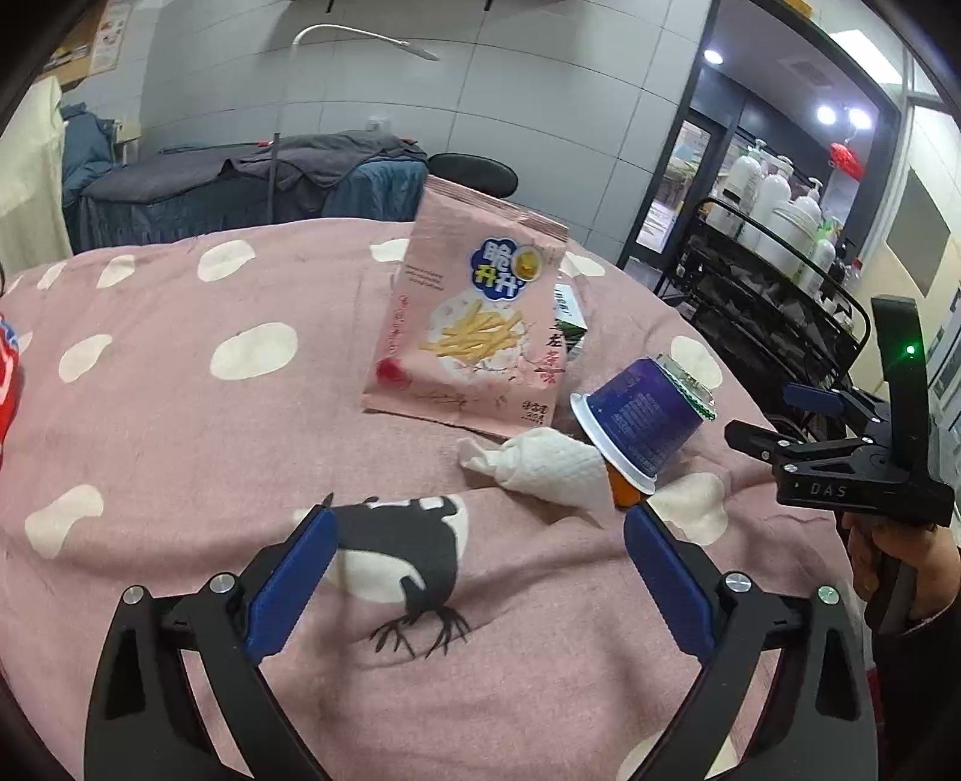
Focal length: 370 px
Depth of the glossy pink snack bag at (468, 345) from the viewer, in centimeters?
19.4cm from the camera.
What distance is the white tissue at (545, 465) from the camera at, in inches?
Somewhere near 6.5in.
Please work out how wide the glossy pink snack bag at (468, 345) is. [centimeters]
9.7cm wide.
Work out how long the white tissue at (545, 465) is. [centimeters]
It comes to about 7.5cm.
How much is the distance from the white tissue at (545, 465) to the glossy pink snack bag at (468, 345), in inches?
Looks like 2.9in.
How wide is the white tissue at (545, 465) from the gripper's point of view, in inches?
I'd put it at 1.3in.
